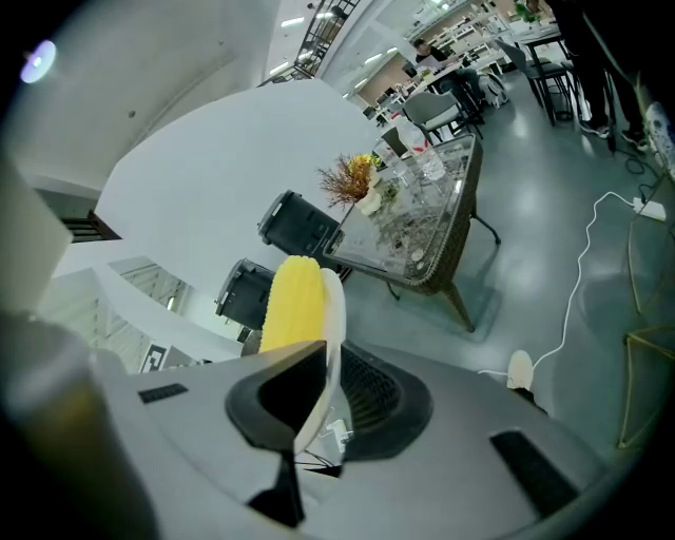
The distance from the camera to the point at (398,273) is three hundred eighty-seven millimetres.
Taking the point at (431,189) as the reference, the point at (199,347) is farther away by six hundred sixty-eight millimetres.
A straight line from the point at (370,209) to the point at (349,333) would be one thousand forty-one millimetres long.
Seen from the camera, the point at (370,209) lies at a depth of six hundred thirty-three millimetres.
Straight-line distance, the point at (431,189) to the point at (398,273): three hundred twenty-three millimetres.
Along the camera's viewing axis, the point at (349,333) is one thousand two hundred ninety millimetres out.
